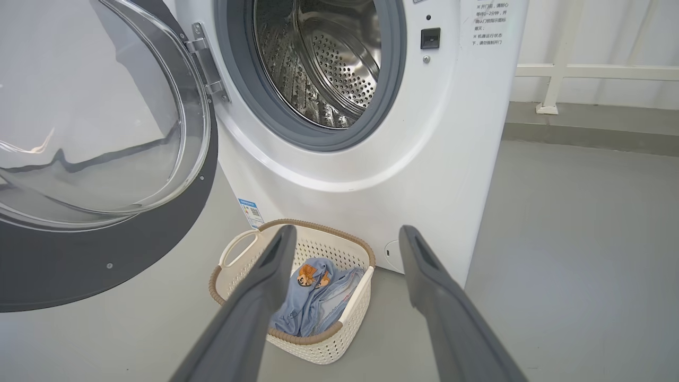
**Question:** What's the depth to pixel (603, 243)?
**Answer:** 54.7 cm

**Question:** What's the depth to the clothes?
**Answer:** 42.6 cm

**Question:** How far back is the white rail at (583, 71) relative to pixel (377, 157), as seen by the camera?
**Answer:** 39.4 cm

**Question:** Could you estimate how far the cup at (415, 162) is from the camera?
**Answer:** I don't see the cup anywhere in the frame.

